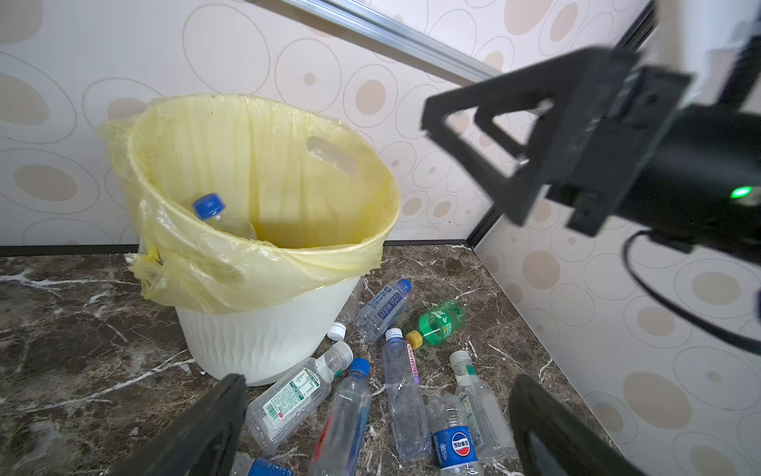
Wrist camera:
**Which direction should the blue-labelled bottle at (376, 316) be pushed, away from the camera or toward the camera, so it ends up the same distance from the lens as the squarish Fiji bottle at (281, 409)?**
toward the camera

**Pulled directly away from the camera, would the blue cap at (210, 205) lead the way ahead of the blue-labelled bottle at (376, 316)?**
no

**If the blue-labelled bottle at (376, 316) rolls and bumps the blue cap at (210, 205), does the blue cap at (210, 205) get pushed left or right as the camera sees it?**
left

